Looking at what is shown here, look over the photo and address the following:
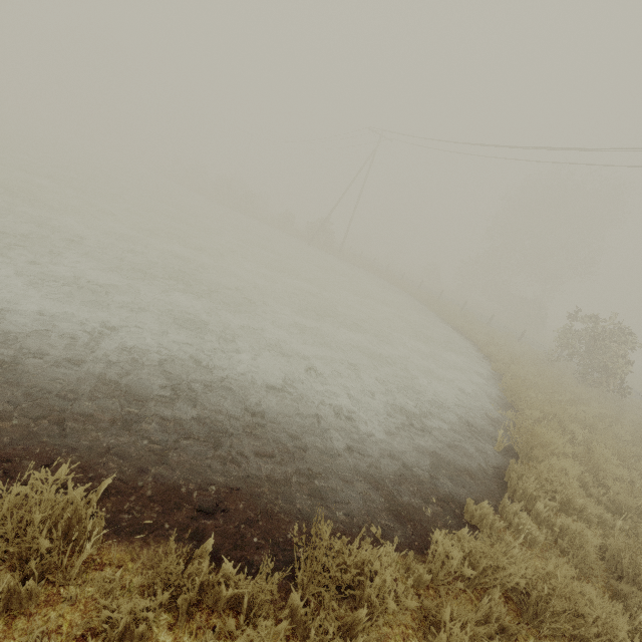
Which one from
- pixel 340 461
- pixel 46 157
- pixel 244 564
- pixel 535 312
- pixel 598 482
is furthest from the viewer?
pixel 535 312

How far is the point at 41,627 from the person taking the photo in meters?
1.85

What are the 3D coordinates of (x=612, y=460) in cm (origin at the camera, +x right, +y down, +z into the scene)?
(635, 305, 700)

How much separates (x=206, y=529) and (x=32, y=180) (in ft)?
58.3

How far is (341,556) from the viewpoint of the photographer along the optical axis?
2797mm

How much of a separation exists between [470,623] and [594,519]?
4102 millimetres

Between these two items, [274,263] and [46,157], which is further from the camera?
[46,157]

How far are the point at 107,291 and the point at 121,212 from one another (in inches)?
404

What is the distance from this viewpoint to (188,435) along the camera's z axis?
150 inches

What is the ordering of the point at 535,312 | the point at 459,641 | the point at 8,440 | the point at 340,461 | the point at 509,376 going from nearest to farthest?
the point at 459,641, the point at 8,440, the point at 340,461, the point at 509,376, the point at 535,312

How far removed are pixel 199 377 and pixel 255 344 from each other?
2085 mm

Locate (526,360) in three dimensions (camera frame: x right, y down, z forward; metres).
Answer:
(9.40, 1.81, 14.70)

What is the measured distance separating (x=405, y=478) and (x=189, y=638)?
3242 mm

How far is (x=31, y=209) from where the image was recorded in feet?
32.7

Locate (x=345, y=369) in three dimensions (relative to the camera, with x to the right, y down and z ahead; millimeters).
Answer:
(589, 1165, 7688)

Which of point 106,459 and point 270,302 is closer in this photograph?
point 106,459

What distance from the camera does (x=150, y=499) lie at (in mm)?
2938

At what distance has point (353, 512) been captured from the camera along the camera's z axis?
12.2 ft

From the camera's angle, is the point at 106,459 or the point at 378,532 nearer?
the point at 106,459

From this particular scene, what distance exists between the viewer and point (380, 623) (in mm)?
2438

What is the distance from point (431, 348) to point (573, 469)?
7.08 meters

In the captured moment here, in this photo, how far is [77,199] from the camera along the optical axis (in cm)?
1378
